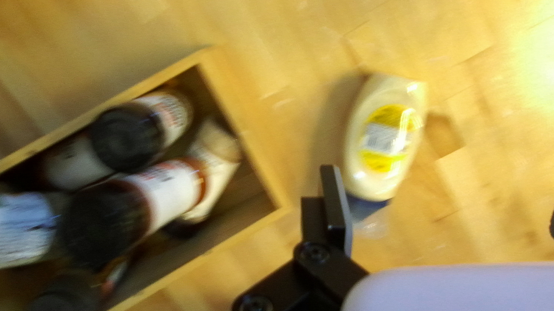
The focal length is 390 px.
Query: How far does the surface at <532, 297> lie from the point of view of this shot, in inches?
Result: 2.8 in.
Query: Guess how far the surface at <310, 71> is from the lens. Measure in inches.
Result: 13.7 in.
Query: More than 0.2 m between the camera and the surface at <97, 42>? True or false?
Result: True.
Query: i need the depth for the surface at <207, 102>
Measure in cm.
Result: 34.9 cm.
